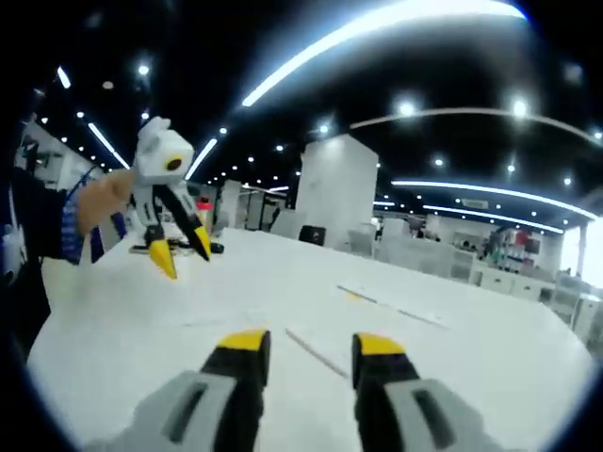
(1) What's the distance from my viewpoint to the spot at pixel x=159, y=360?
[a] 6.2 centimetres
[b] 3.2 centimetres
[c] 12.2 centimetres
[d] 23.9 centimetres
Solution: [c] 12.2 centimetres
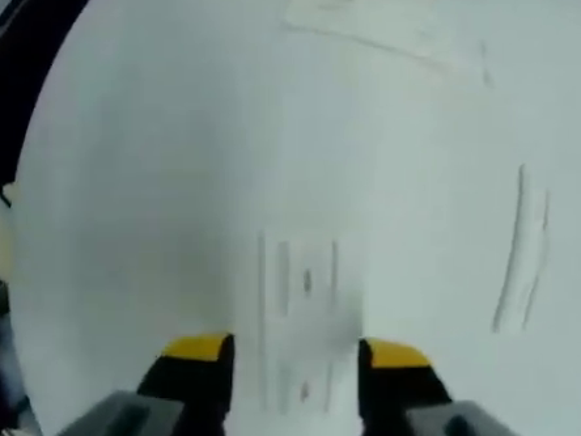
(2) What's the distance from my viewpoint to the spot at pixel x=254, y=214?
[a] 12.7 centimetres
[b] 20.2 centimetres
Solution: [a] 12.7 centimetres
